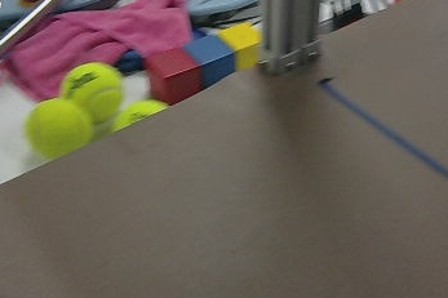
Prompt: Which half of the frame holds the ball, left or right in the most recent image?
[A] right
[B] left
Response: B

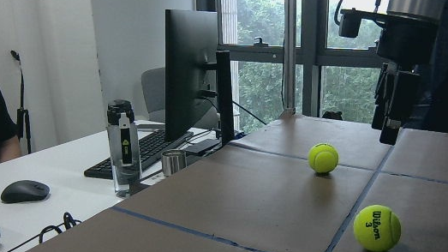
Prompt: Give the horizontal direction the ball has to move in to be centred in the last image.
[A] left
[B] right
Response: A

